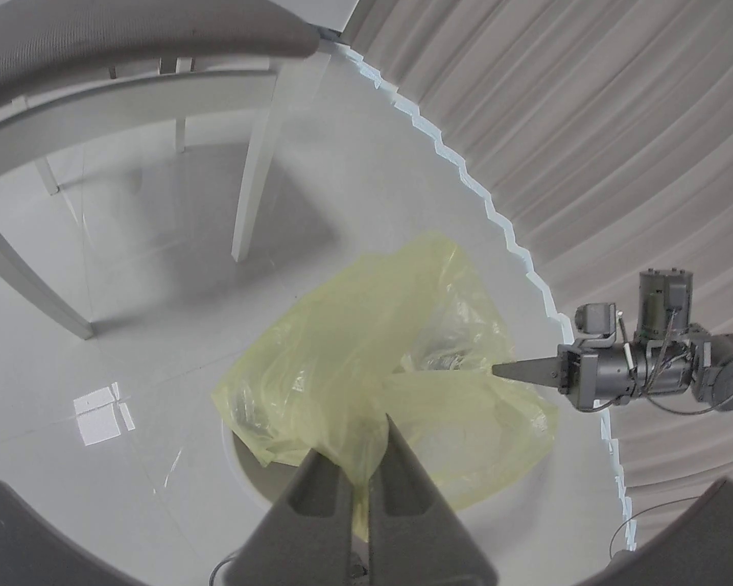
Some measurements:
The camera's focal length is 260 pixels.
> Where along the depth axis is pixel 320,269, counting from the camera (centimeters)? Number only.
61
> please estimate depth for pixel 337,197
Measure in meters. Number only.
0.73
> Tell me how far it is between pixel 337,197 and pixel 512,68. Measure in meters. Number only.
1.05
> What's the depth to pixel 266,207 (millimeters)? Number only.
603
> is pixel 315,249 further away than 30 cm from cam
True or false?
true
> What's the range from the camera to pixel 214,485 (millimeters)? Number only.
338
